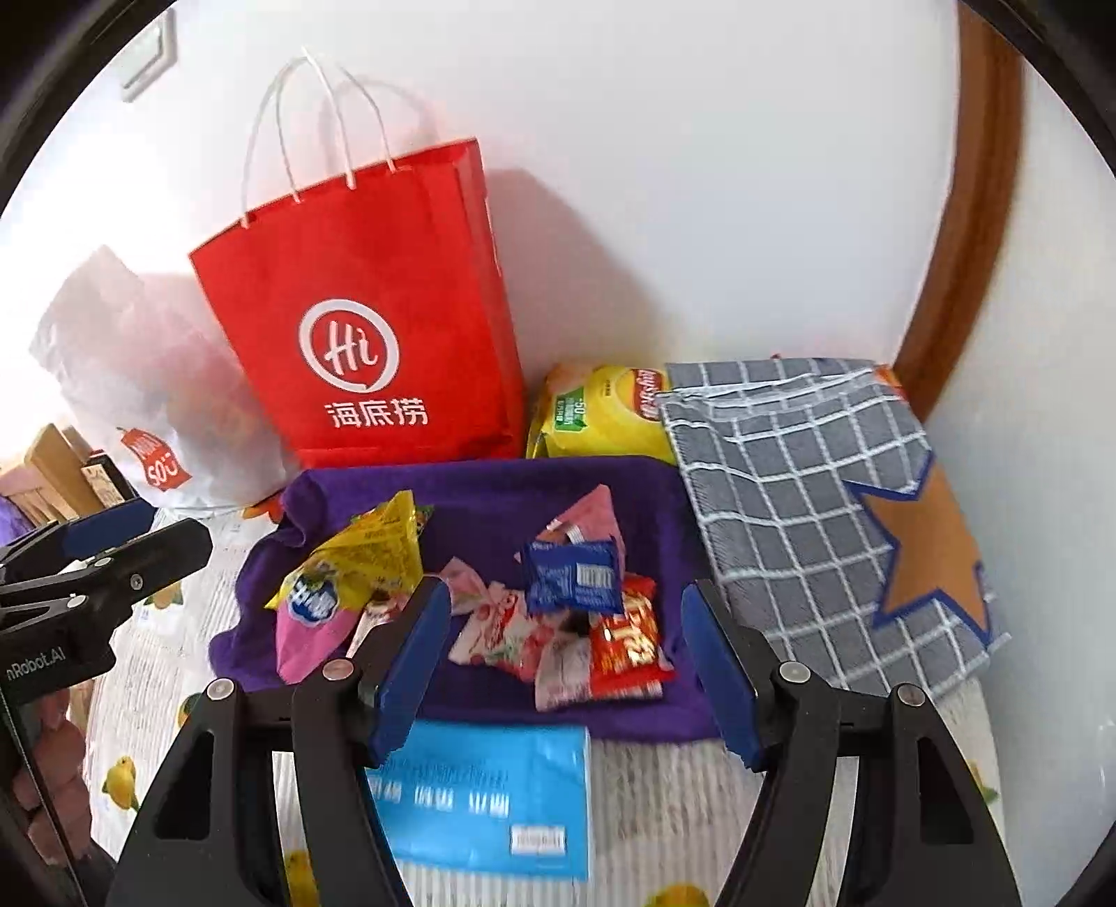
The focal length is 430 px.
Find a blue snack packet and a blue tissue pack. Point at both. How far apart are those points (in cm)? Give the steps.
Blue snack packet: at (579, 574), depth ≈ 24.1 cm
Blue tissue pack: at (474, 798), depth ≈ 16.2 cm
Difference in the image plane ≈ 11.3 cm
Depth difference = 24.1 - 16.2 = 7.9 cm
Total distance = √(difference in the image plane² + depth difference²) = √(11.3² + 7.9²) = 13.8 cm
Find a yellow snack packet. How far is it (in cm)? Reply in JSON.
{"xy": [602, 411], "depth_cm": 37.1}
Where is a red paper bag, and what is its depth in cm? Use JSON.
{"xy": [358, 301], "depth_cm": 24.5}
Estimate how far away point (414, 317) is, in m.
0.257
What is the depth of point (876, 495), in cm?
30.3
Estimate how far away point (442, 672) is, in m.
0.261
